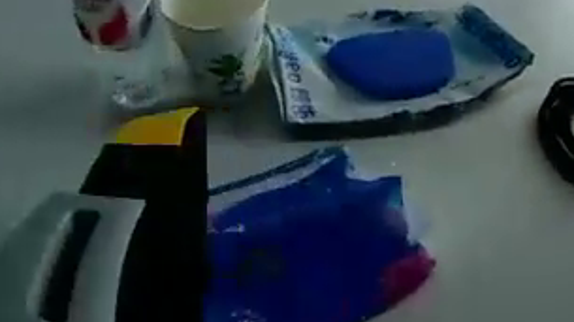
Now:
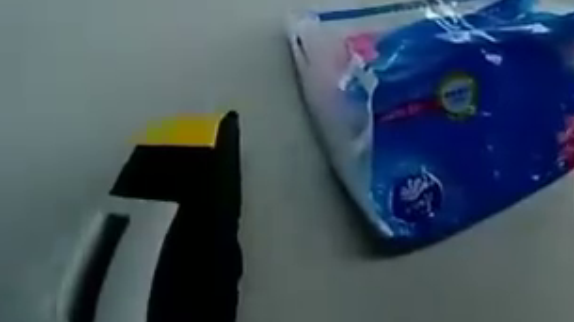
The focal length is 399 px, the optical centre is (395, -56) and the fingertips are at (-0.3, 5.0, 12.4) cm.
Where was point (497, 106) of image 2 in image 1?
[309, 265]
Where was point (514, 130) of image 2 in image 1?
[329, 281]
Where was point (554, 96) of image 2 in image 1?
[367, 250]
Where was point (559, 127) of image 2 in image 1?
[379, 274]
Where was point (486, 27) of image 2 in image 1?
[300, 201]
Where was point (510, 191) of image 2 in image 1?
out of view
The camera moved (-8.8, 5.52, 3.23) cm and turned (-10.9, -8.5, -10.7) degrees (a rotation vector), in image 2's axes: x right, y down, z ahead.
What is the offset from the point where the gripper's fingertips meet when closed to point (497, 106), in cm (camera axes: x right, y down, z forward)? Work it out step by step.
Match in image 1: (309, 265)
Lens distortion: too large to triangulate
Depth ≈ 14.6 cm
Right of the camera ≈ 4.1 cm
Down from the camera ≈ 6.4 cm
From the fingertips = (right, down, depth) - fingertips = (4.1, 6.4, 14.6) - (-0.3, 5.0, 12.4) = (4.4, 1.4, 2.2) cm
Is that point where the fingertips would close? no
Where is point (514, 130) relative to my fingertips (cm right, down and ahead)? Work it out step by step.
Match in image 1: (329, 281)
Lens distortion: too large to triangulate
Depth ≈ 14.4 cm
Right of the camera ≈ 4.8 cm
Down from the camera ≈ 7.5 cm
From the fingertips = (right, down, depth) - fingertips = (4.8, 7.5, 14.4) - (-0.3, 5.0, 12.4) = (5.1, 2.5, 2.0) cm
Is that point where the fingertips would close? no
